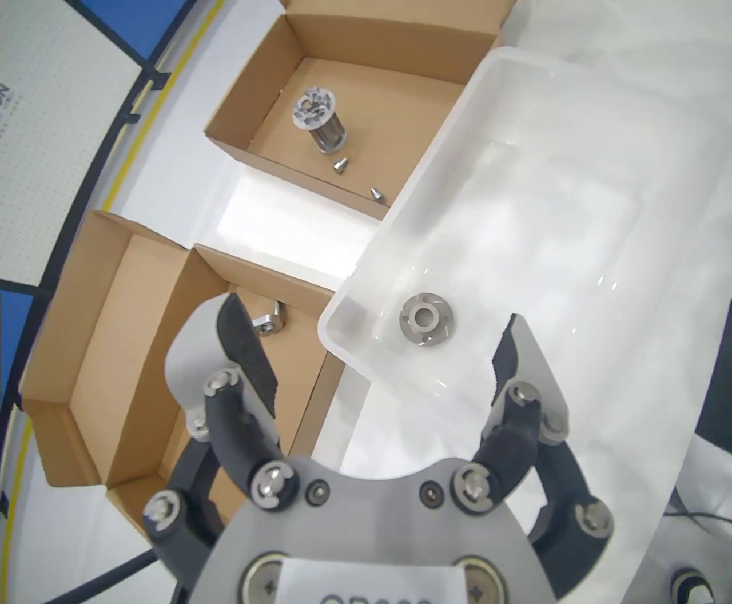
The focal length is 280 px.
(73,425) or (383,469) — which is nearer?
(383,469)

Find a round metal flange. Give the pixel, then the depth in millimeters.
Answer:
(426, 318), 270 millimeters

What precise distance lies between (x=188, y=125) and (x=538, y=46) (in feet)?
5.17

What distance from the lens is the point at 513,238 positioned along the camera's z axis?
10.79 inches

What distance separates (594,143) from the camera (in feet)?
0.86

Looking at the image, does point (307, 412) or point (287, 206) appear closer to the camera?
point (307, 412)

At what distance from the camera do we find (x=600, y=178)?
0.26 metres

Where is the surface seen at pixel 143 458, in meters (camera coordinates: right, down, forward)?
(-0.278, 0.197, 0.331)

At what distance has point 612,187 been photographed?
0.25 metres

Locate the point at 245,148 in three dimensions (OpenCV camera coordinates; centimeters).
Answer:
(-17.1, -23.0, 39.5)

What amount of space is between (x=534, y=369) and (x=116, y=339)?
465 mm

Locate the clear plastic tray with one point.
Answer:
[549,188]

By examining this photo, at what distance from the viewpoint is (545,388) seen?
0.287 ft

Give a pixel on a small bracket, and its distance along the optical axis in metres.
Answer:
(267, 323), 0.322 metres

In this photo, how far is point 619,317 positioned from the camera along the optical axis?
0.775 feet

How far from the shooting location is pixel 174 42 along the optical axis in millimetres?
1459

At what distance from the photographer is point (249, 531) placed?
5.4cm

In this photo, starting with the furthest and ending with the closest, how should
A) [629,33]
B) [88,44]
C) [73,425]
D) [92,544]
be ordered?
1. [88,44]
2. [92,544]
3. [73,425]
4. [629,33]

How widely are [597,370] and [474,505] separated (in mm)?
262

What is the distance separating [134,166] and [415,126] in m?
1.79
